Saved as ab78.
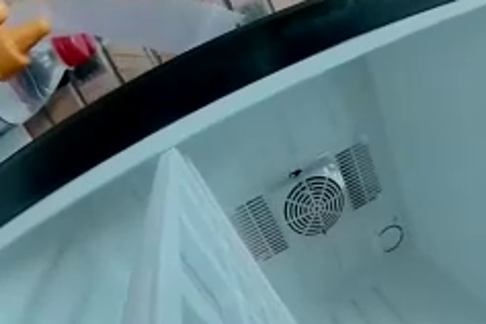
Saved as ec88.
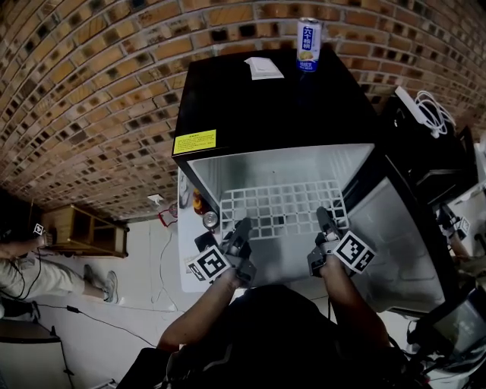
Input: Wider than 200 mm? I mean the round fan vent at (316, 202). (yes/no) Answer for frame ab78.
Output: No
